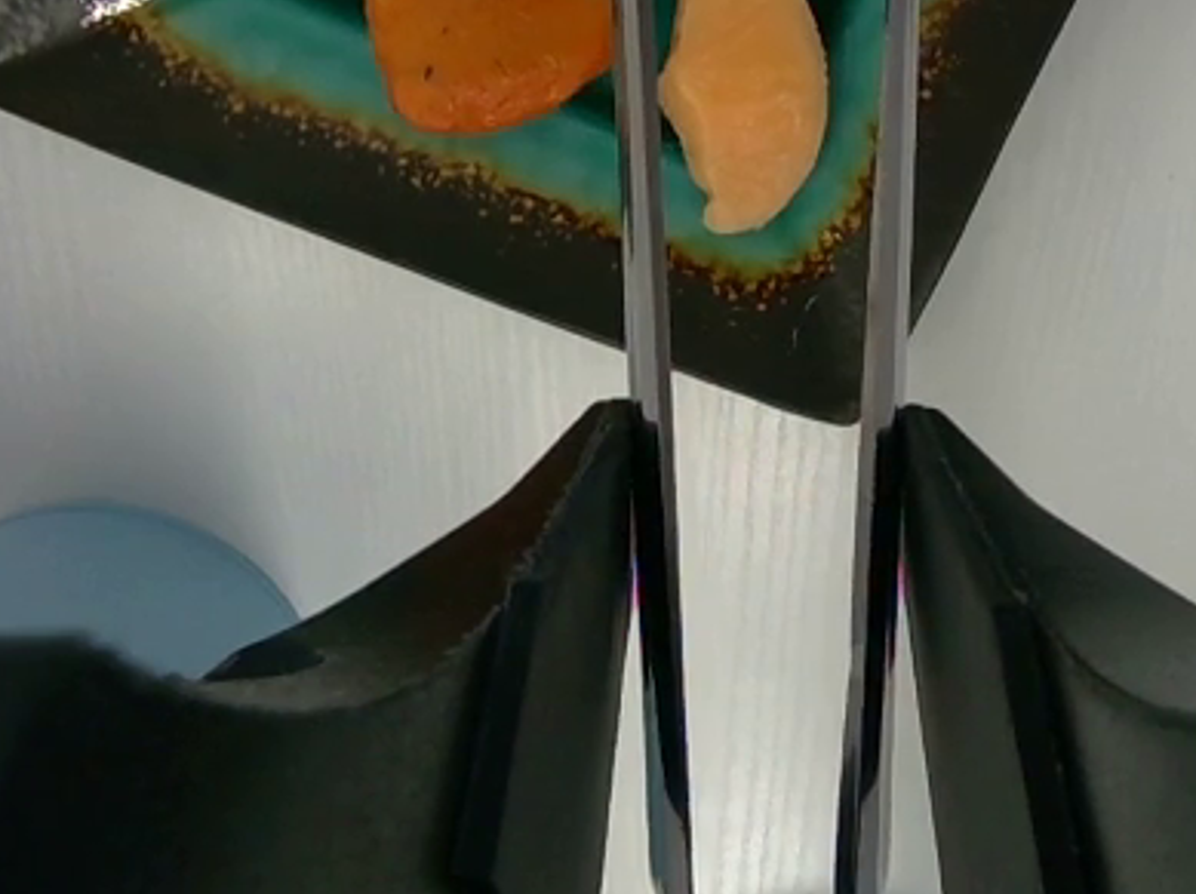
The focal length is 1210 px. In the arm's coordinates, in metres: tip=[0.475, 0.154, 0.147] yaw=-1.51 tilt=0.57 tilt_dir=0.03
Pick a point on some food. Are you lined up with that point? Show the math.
Food: at (745, 84)
Spot straight below the gripper: (763, 205)
Error right in the picture: about -0.003 m
Error up in the picture: about 0.026 m
Picture right, in the arm's axes = (cos(yaw), sin(yaw)) = (cos(-1.51), sin(-1.51)) = (0.061, -0.998)
Picture up, in the arm's axes = (-sin(yaw), cos(yaw)) = (0.998, 0.061)
Move = error right * picture right + error up * picture up = -0.003 * (0.061, -0.998) + 0.026 * (0.998, 0.061) = (0.026, 0.005) m
Goal = tip + move = (0.475, 0.154) + (0.026, 0.005) = (0.501, 0.159) m
Length of the move = sqrt(0.026^2 + 0.005^2) = 0.026 m
Lined up (within 0.02 m)? 0.026 >= 0.02, so no
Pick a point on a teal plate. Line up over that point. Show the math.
Teal plate: at (164, 13)
Spot straight below the gripper: (763, 205)
Error right in the picture: about -0.124 m
Error up in the picture: about 0.042 m
Picture right, in the arm's axes = (cos(yaw), sin(yaw)) = (cos(-1.51), sin(-1.51)) = (0.061, -0.998)
Picture up, in the arm's axes = (-sin(yaw), cos(yaw)) = (0.998, 0.061)
Move = error right * picture right + error up * picture up = -0.124 * (0.061, -0.998) + 0.042 * (0.998, 0.061) = (0.034, 0.126) m
Goal = tip + move = (0.475, 0.154) + (0.034, 0.126) = (0.509, 0.280) m
Length of the move = sqrt(0.034^2 + 0.126^2) = 0.131 m
Lined up before moving (within 0.02 m)? 0.131 >= 0.02, so no
